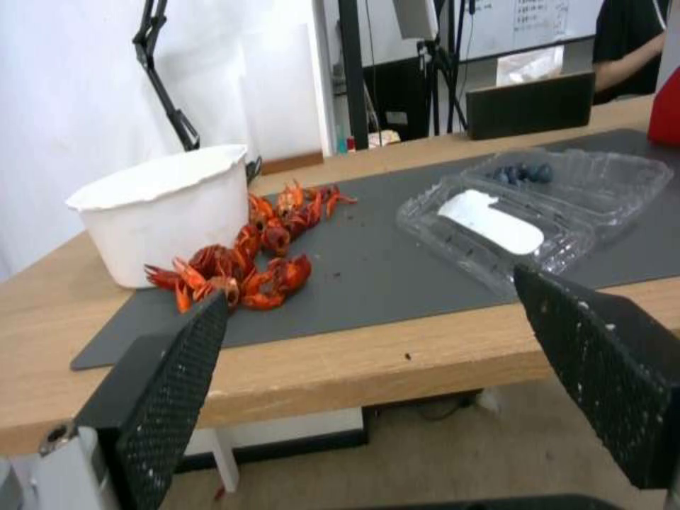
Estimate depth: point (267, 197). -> about 64.9 centimetres
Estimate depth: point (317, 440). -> about 115.4 centimetres
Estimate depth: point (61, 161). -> about 84.6 centimetres
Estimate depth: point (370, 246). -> about 40.8 centimetres
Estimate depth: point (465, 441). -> about 109.9 centimetres
